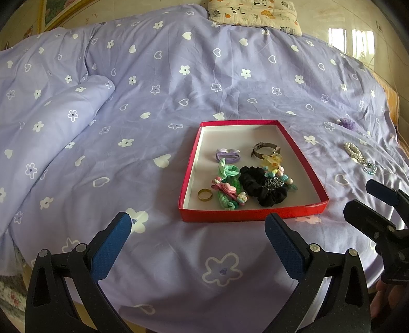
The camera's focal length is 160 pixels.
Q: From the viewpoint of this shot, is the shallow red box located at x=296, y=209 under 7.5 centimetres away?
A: no
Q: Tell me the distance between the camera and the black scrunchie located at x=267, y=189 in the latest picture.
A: 22.3 centimetres
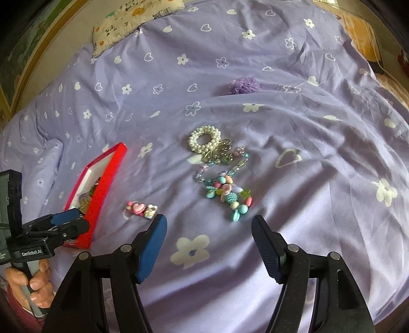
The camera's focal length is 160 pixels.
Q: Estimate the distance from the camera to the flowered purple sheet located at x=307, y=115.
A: 20.8 centimetres
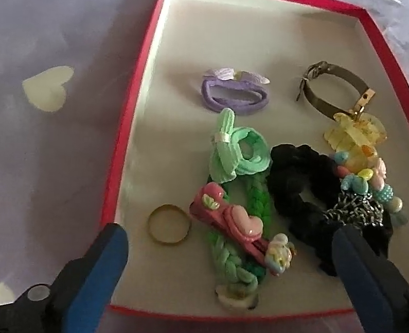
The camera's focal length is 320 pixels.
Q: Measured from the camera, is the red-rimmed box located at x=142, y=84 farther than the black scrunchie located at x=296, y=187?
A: yes
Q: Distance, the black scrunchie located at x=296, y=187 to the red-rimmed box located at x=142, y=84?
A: 11.6 centimetres
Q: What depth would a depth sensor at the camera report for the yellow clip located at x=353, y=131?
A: 18.7 centimetres
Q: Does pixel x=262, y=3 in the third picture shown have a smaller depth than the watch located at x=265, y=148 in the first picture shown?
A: yes
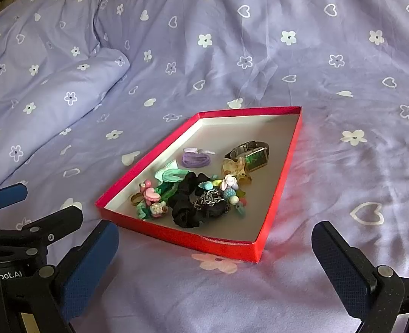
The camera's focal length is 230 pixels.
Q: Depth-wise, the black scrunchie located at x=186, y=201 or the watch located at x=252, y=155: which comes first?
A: the black scrunchie
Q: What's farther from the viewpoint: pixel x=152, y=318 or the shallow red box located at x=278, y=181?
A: the shallow red box located at x=278, y=181
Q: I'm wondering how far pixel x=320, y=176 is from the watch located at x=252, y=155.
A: 8.9 centimetres
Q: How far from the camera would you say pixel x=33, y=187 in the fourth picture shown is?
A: 39.1 centimetres
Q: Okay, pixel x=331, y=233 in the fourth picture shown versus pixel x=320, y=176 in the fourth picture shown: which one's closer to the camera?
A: pixel x=331, y=233 in the fourth picture shown
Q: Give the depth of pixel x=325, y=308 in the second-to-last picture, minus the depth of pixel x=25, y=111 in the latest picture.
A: -38.2 centimetres
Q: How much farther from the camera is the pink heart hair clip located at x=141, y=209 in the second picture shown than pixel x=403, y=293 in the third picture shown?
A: 14.0 centimetres
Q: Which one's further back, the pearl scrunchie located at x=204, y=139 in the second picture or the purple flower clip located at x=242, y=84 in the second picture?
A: the purple flower clip
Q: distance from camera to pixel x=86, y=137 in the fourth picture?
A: 54.0 centimetres
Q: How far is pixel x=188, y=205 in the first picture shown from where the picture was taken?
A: 23.0 centimetres
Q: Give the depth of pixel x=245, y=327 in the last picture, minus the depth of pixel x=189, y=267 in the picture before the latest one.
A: -3.6 centimetres
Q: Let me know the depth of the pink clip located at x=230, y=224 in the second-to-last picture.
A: 14.7 centimetres
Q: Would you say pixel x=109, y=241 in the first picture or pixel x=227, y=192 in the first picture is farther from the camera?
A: pixel x=227, y=192 in the first picture
